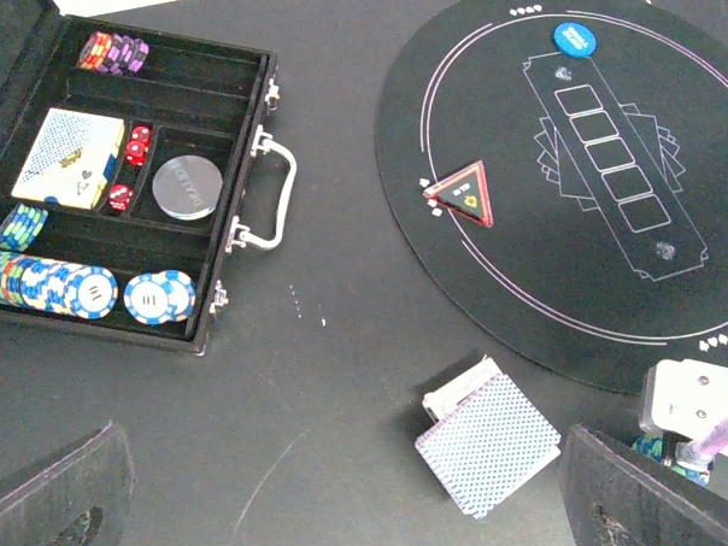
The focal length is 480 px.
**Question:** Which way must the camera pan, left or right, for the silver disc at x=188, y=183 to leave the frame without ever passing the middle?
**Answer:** Right

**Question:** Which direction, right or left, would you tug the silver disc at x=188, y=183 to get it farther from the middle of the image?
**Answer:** Left

